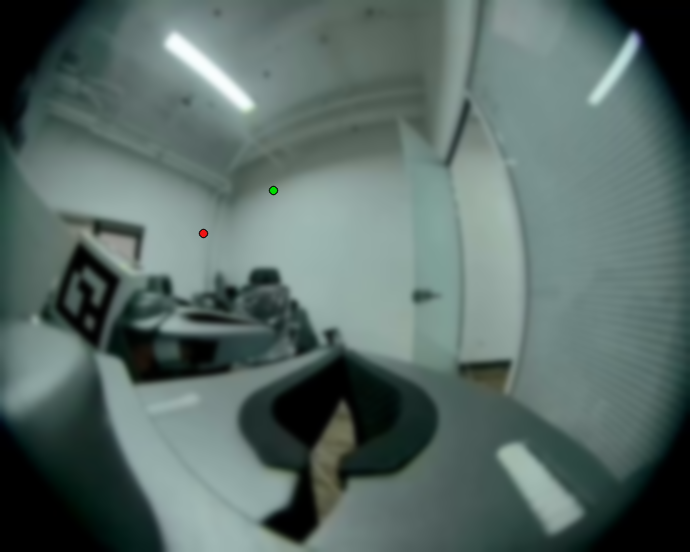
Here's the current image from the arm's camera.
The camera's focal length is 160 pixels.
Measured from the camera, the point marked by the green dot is 2.18 m away.
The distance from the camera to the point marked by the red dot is 2.05 m.
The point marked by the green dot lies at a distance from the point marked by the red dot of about 1.32 m.
